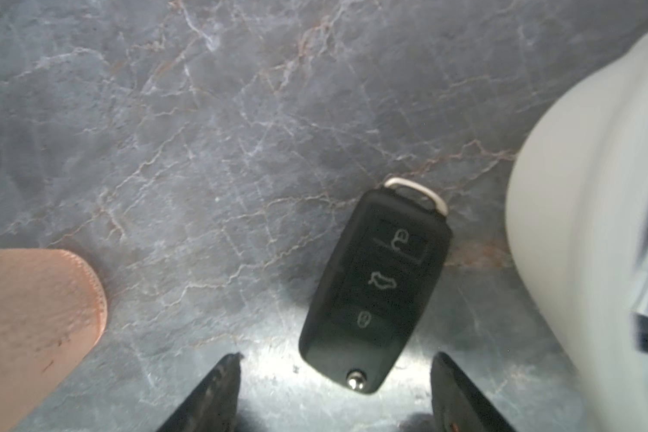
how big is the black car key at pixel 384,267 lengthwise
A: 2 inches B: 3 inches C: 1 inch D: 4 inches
B

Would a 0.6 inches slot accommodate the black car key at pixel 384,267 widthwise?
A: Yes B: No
B

